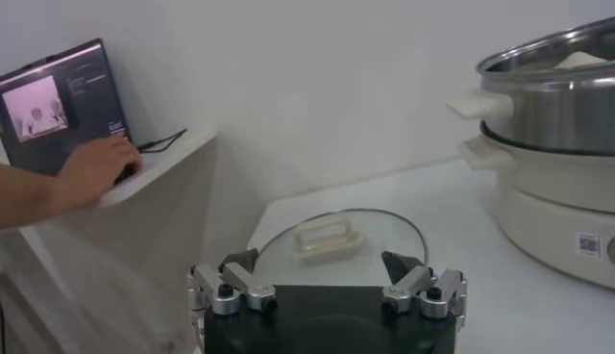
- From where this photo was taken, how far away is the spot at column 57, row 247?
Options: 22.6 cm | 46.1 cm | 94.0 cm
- 94.0 cm
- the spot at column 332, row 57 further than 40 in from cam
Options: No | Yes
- No
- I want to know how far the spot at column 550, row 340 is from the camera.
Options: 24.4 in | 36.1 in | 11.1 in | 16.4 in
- 11.1 in
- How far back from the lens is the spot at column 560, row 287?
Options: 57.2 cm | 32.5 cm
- 32.5 cm
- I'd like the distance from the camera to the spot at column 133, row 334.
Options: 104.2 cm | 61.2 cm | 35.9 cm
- 104.2 cm
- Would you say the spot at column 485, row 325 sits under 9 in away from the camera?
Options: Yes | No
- No
